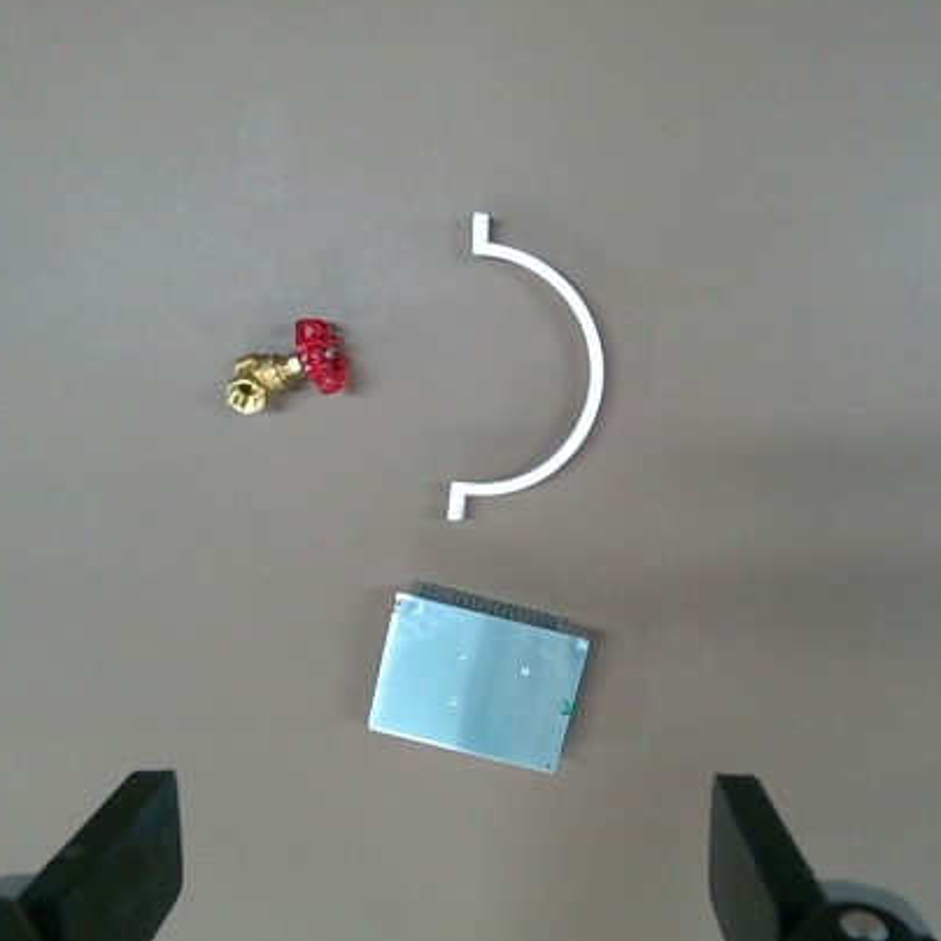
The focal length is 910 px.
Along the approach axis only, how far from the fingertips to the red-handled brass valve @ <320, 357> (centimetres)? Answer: Approx. 41 centimetres.
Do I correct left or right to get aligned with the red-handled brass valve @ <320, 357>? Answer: My answer: left.
